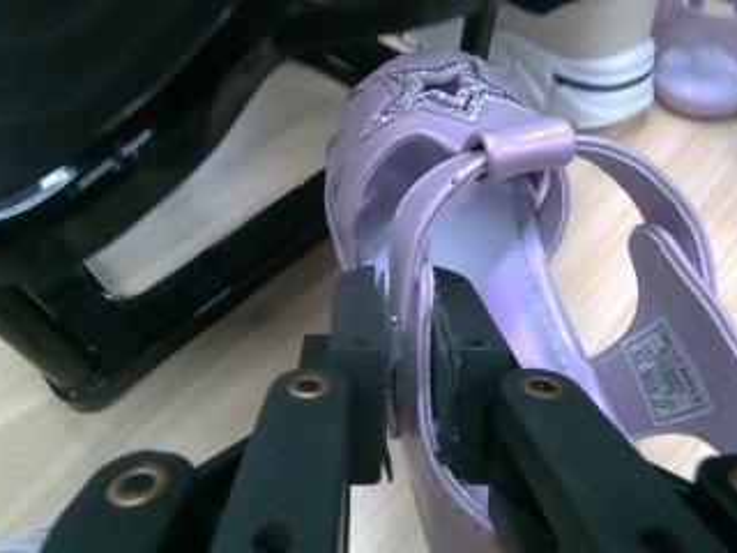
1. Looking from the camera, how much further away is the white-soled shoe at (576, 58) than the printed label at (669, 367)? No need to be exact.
0.16 m.
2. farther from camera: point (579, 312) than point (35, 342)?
Yes.
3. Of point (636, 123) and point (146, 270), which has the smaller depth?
Point (146, 270).
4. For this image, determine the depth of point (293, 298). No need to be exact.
0.23 m.
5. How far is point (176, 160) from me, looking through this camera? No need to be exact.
0.14 m.
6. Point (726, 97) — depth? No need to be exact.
0.30 m.
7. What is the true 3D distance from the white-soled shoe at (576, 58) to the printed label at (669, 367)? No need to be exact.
0.22 m.
